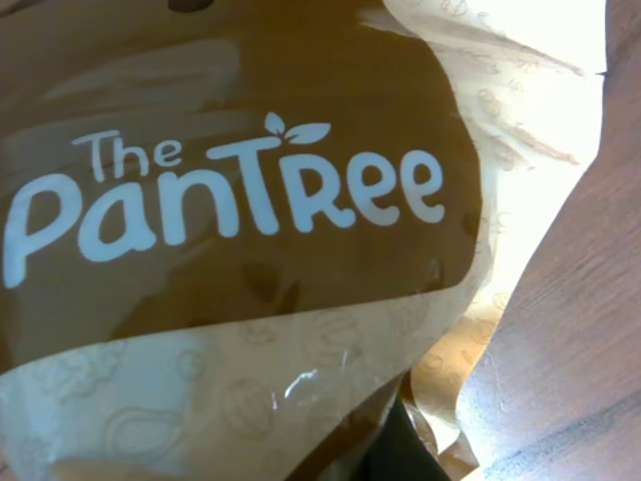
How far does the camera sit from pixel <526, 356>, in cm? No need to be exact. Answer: 10
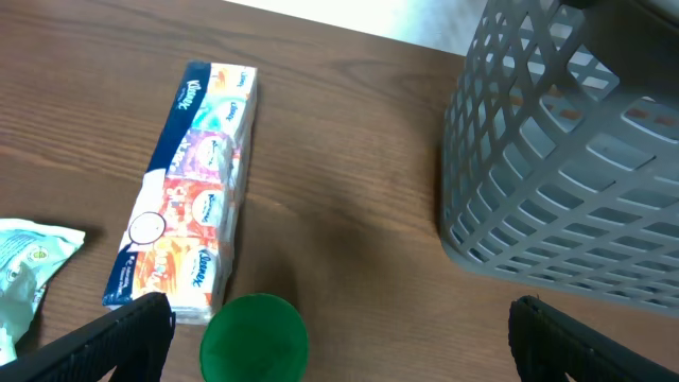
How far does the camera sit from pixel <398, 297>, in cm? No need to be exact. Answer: 32
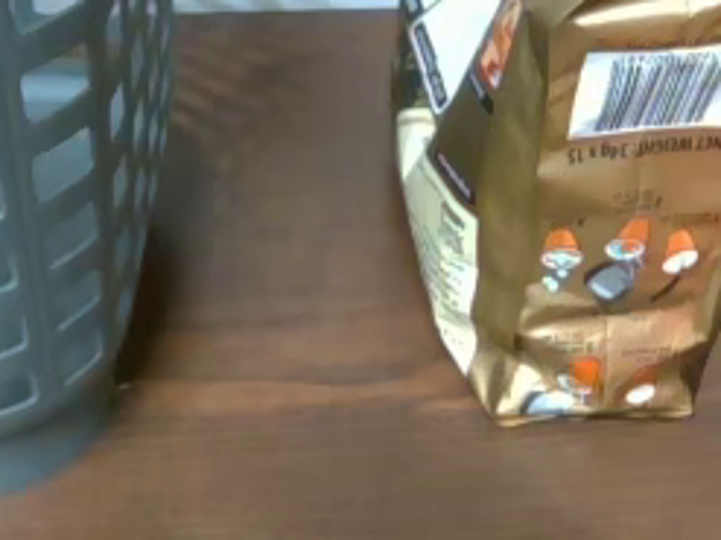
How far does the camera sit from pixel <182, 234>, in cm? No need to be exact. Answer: 41
